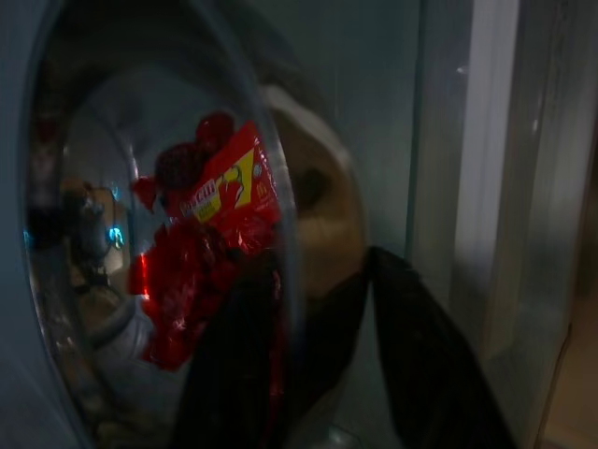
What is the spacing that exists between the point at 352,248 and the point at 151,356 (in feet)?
0.448

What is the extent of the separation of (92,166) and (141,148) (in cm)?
3.3

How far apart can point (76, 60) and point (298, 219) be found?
132 millimetres

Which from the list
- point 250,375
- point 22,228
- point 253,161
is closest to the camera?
point 250,375

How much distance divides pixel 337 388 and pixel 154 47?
132 mm

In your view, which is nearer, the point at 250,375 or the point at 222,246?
the point at 250,375

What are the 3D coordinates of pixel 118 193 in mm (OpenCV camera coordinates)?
(-91, -15, 188)

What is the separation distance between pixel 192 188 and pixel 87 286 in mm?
93

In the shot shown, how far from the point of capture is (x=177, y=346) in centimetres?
17.1

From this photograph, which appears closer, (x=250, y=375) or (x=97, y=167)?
(x=250, y=375)

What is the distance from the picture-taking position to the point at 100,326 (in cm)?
19.8

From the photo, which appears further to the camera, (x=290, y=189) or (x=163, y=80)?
(x=163, y=80)

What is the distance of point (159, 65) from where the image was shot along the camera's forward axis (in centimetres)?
14.8

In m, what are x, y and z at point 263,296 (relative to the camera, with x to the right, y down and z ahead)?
(-0.008, 0.015, 0.081)

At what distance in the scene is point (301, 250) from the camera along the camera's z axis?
7.9 cm

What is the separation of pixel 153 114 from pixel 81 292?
105 mm

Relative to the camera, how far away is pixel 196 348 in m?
0.074

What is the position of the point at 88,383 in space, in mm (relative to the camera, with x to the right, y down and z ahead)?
(-107, 80, 190)

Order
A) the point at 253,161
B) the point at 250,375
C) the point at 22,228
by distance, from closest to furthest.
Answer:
the point at 250,375 → the point at 253,161 → the point at 22,228

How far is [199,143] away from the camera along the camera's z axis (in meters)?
0.153

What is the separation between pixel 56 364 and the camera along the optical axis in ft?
0.617

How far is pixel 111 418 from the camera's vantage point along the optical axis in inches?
7.15

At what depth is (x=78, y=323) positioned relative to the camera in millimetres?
201
